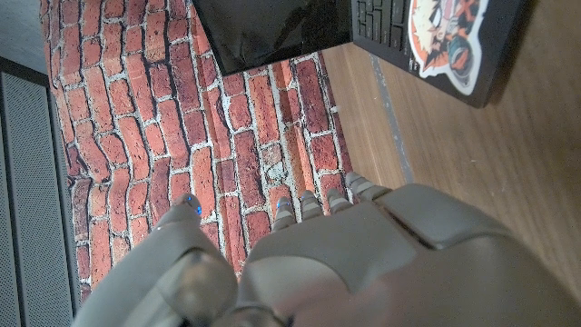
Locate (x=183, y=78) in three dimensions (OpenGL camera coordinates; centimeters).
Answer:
(-29.6, 24.1, -58.6)

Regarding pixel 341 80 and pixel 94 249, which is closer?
pixel 341 80

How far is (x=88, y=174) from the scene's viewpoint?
0.635 m

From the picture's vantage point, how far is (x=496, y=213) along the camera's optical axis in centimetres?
13.2

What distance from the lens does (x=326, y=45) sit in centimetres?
28.7

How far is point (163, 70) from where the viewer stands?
0.589m

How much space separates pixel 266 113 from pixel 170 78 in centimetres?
30.3

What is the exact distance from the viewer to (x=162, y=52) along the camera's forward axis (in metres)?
0.594

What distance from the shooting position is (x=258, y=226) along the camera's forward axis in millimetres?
526

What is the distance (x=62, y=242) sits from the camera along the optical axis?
1.159m

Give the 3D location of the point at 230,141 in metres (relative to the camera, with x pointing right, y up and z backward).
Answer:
(-0.158, 0.072, -0.569)

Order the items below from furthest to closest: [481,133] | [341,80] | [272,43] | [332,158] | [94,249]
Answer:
[94,249]
[332,158]
[341,80]
[272,43]
[481,133]

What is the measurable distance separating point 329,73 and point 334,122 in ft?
0.374

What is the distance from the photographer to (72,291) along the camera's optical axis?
1.159 meters

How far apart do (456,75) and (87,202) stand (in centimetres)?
87.9

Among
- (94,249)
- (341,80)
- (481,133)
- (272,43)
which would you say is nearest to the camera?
(481,133)

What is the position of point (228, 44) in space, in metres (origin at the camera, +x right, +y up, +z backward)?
(-0.084, 0.167, -0.293)

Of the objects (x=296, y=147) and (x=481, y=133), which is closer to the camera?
(x=481, y=133)

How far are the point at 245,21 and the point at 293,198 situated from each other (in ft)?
1.197

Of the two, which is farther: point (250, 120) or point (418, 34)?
point (250, 120)

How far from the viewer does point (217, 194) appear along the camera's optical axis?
0.555 meters

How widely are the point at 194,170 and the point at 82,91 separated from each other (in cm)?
41.9

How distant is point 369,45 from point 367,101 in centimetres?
8.6
